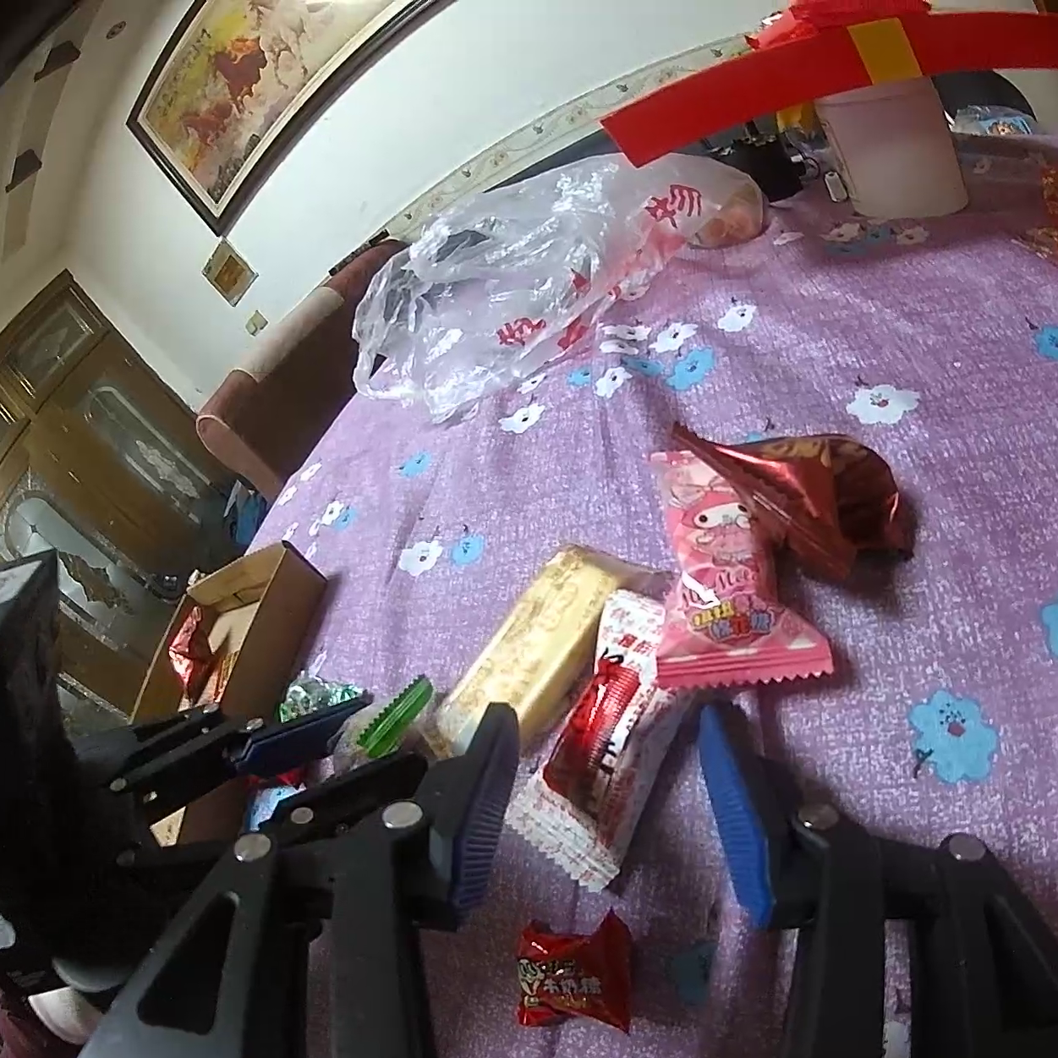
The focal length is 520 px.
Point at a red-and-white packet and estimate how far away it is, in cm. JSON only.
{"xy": [578, 807], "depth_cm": 11.9}
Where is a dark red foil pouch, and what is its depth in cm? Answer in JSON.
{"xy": [569, 975], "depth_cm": 9.0}
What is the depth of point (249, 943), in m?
0.04
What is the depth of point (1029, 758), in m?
0.08
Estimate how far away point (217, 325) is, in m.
1.93
